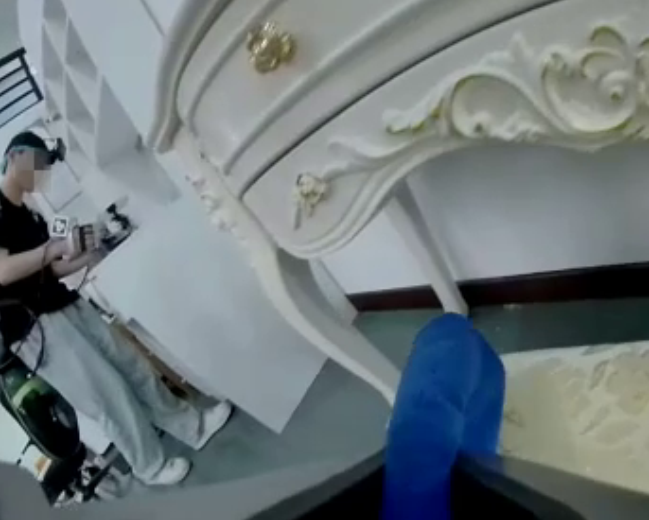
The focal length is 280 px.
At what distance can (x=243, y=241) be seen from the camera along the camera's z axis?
1.339 ft

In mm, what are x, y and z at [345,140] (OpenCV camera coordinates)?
(12, -84, 201)

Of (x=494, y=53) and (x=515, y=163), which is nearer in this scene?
(x=494, y=53)

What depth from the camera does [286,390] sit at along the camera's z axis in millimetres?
949

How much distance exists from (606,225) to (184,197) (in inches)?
43.31

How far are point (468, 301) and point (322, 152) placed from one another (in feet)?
2.37

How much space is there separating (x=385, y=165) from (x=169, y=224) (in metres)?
0.82

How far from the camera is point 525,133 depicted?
0.13 meters

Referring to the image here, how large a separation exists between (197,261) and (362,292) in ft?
1.90

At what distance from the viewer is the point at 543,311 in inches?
22.94

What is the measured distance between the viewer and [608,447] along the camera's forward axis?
0.217 feet

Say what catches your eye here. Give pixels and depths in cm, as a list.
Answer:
- white dressing table (602,63): 8.3 cm
- blue cloth (443,441): 7.5 cm

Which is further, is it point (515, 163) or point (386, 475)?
point (515, 163)

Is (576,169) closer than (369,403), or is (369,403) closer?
(576,169)

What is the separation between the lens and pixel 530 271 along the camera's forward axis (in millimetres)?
595

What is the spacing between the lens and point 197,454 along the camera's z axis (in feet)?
3.81

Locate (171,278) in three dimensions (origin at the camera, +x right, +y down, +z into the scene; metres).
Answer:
(-0.438, 0.043, 0.827)

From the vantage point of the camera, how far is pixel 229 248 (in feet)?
3.07
